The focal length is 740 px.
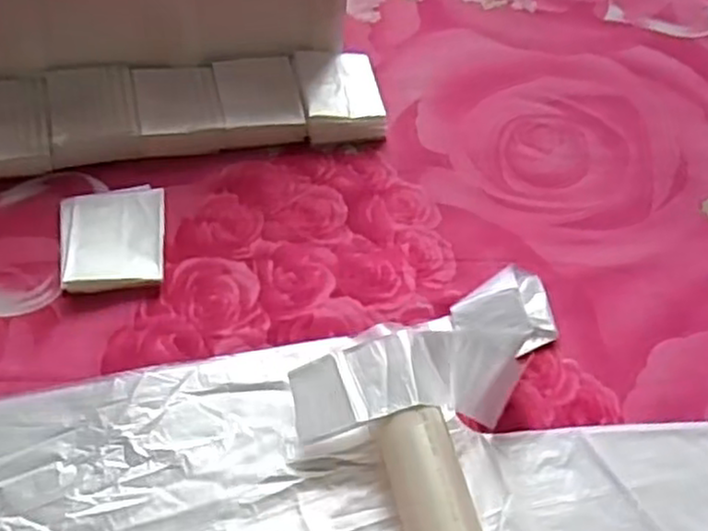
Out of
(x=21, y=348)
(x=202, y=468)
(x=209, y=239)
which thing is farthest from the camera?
(x=209, y=239)

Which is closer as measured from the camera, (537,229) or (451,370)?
(451,370)

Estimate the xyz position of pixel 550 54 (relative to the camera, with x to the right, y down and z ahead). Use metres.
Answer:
(0.176, -0.188, 0.661)

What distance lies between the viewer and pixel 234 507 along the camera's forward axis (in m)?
0.409

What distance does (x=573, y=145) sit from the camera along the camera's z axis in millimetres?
604

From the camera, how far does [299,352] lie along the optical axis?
469 millimetres

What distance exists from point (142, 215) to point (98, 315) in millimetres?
77

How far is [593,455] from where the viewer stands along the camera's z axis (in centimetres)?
43.9

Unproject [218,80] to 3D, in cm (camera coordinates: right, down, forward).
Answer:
(-10.8, -14.7, 58.8)

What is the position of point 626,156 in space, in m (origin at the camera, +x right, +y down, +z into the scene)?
(0.220, -0.088, 0.596)

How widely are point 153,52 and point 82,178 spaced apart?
0.389 feet

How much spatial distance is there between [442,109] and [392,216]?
128mm

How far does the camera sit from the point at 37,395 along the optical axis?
0.443 metres

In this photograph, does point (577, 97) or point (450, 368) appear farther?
point (577, 97)

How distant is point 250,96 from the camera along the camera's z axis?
0.582 meters

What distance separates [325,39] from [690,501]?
43.0cm

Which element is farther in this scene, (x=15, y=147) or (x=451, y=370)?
(x=15, y=147)

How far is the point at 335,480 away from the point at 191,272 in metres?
0.176

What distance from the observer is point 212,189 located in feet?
1.812

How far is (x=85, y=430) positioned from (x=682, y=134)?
1.663ft

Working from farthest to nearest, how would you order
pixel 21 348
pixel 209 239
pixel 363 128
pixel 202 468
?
1. pixel 363 128
2. pixel 209 239
3. pixel 21 348
4. pixel 202 468

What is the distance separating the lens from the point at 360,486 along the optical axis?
1.384 ft

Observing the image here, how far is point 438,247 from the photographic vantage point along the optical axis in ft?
1.739
